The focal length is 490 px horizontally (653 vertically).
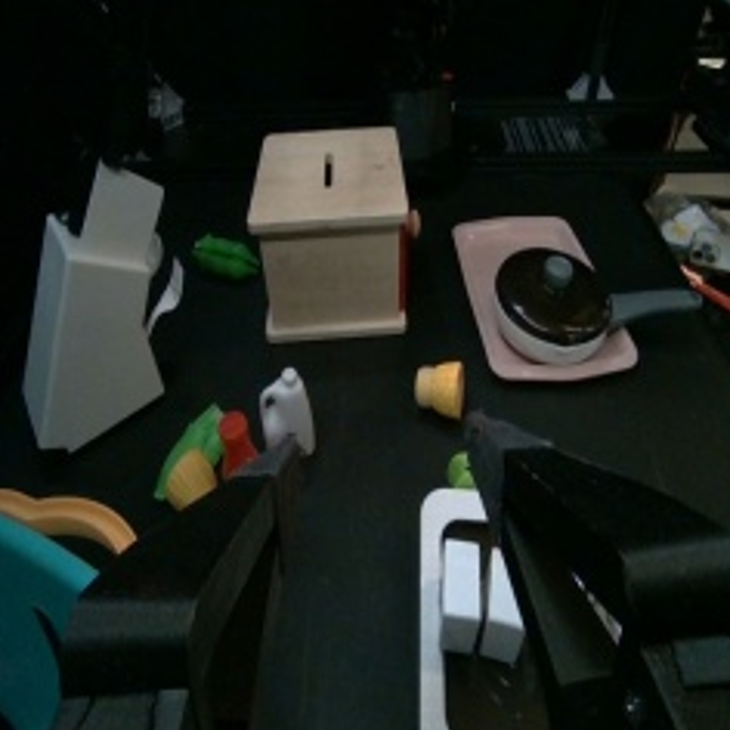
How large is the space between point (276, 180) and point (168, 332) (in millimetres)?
152

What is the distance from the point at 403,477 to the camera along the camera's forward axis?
365mm

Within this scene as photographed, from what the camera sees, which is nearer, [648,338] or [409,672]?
[409,672]

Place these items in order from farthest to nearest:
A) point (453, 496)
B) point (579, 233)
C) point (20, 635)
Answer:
point (579, 233)
point (453, 496)
point (20, 635)

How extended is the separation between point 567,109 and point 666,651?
74.0cm

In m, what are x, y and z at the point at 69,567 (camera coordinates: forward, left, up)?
(0.228, 0.138, -0.071)

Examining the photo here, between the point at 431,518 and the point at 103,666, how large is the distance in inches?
10.39

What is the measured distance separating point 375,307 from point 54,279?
0.251m

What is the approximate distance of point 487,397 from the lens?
405 mm

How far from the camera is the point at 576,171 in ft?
2.007

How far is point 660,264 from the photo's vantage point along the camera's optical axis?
49.5cm

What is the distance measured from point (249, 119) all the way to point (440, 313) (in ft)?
1.457

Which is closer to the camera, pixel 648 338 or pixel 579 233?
pixel 648 338

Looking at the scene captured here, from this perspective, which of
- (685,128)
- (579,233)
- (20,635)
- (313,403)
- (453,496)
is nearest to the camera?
(20,635)

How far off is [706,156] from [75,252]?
2.296 feet

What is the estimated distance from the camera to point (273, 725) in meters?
0.276

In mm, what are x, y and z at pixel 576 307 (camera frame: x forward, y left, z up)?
(399, -176, 36)

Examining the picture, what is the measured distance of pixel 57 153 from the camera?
0.564m

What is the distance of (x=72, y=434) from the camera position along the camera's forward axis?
1.257 ft

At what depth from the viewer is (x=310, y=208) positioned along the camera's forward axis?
0.413m

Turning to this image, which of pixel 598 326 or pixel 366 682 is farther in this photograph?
pixel 598 326

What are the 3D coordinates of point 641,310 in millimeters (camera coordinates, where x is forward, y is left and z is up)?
(406, -236, 35)

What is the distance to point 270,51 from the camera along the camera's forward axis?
73.1cm
